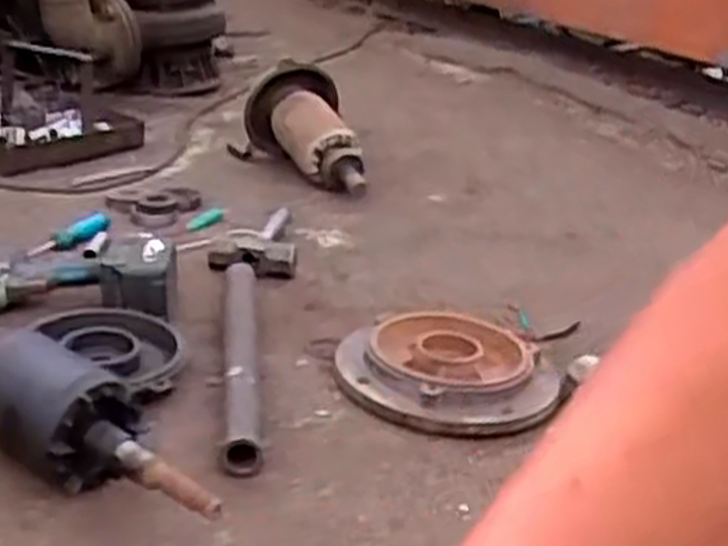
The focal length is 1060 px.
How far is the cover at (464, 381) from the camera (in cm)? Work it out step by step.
Edges: (334, 358), (567, 388)
True span ~ 25.5 cm
Apparent span = sqrt((567 - 334)**2 + (388 - 358)**2) = 235 px
Depth = focal length * true span / apparent span = 1060 * 25.5 / 235 = 115.0 cm
